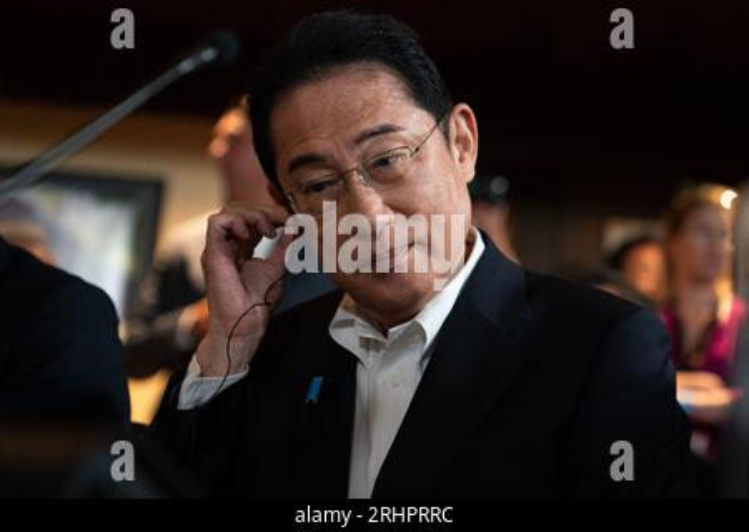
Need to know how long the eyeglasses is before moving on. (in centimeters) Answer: 14 cm.
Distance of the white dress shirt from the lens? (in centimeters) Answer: 130 cm.
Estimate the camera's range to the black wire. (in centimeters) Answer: 134 cm.
